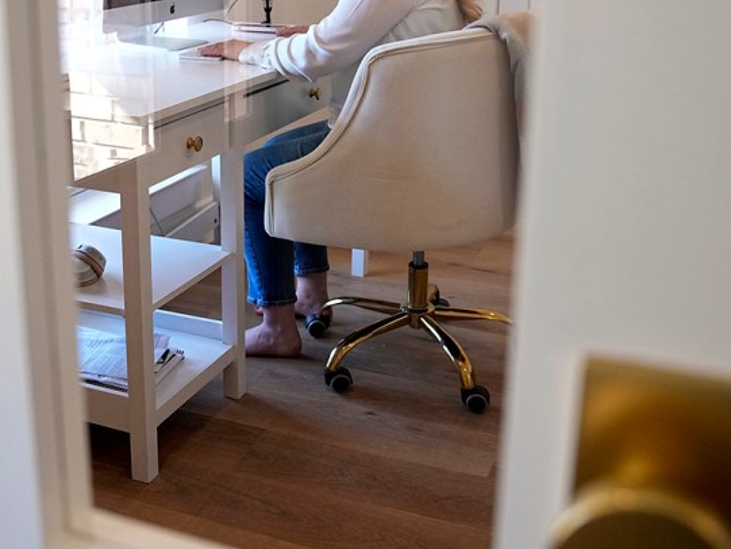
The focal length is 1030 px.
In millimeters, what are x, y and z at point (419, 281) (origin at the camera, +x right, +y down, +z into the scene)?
(135, 17, 2657)

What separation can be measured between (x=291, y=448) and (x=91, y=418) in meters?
0.43

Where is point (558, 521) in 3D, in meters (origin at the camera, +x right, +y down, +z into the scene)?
(0.05, 0.07, 0.30)

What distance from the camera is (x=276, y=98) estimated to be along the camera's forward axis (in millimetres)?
2566

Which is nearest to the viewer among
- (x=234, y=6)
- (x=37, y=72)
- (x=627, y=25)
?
(x=627, y=25)

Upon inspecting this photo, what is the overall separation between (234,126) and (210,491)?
82 centimetres

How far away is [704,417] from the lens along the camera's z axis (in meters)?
0.31

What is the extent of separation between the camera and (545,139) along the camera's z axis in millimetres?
309

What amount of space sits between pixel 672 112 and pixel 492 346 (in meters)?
2.49

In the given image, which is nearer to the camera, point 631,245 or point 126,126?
point 631,245

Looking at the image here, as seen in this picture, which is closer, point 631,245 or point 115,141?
point 631,245

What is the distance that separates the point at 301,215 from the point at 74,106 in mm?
629

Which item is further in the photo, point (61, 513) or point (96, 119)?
point (96, 119)

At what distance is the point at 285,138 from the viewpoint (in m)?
2.66

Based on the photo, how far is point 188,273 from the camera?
2.26 m

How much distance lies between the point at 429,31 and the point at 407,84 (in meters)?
0.39

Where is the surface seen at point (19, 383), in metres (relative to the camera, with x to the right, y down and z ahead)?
(-0.14, 0.04, 0.41)

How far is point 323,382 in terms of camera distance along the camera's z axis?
254 cm

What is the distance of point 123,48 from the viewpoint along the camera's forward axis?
2489 millimetres

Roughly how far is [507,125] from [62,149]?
1873mm

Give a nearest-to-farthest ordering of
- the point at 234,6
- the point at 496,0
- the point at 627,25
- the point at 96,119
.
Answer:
the point at 627,25
the point at 96,119
the point at 234,6
the point at 496,0

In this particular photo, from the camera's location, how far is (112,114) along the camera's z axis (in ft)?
6.49

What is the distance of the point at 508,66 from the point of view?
2.17 metres
